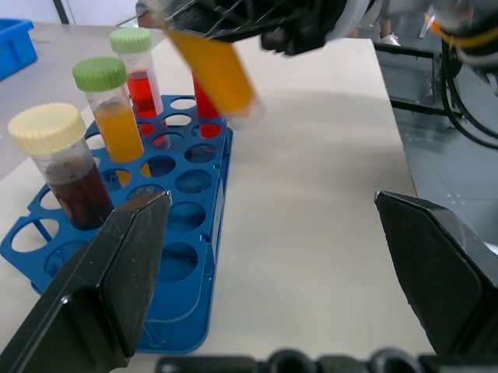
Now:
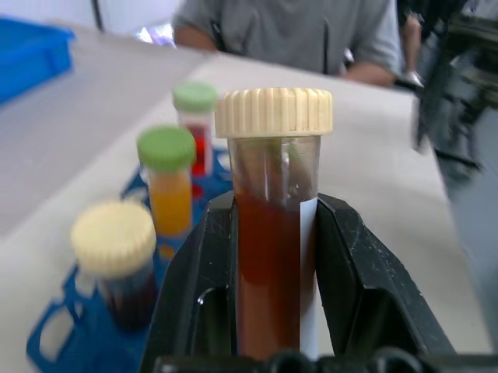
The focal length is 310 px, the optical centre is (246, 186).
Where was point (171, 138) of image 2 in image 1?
[102, 63]
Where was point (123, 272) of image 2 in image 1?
[58, 155]
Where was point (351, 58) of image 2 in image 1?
hidden
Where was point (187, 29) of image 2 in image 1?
[151, 15]
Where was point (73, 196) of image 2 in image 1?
hidden
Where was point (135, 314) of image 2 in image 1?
[86, 208]
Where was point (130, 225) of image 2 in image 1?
[58, 115]
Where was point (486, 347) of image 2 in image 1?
hidden
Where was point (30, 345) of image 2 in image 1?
[4, 251]
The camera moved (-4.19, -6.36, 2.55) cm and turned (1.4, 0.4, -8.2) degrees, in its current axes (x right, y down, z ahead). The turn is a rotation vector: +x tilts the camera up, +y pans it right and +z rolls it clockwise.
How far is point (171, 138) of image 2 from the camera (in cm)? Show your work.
In image 1: (102, 63)
Lens distortion: small
With the camera's turn undone = (102, 63) rotated by (-1.4, -0.4, 8.2) degrees = (119, 52)
Disparity in y = 52 - 138 = -86 px
Pixels from centre = 52 - 186 = -134 px
Depth = (focal length * move down - pixels from centre * move ahead) / disparity = (310 * (-6.36) - (-134) * 2.55) / (-86) = (-1971.6 - (-341.7)) / (-86) = -1629.9 / (-86) = 19.0 cm
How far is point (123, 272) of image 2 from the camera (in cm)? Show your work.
In image 1: (58, 155)
Lens distortion: small
With the camera's turn undone = (58, 155) rotated by (-1.4, -0.4, 8.2) degrees = (61, 136)
Disparity in y = 136 - 272 = -136 px
Pixels from centre = 136 - 186 = -50 px
Depth = (focal length * move down - pixels from centre * move ahead) / disparity = (310 * (-6.36) - (-50) * 2.55) / (-136) = (-1971.6 - (-127.5)) / (-136) = -1844.1 / (-136) = 13.6 cm
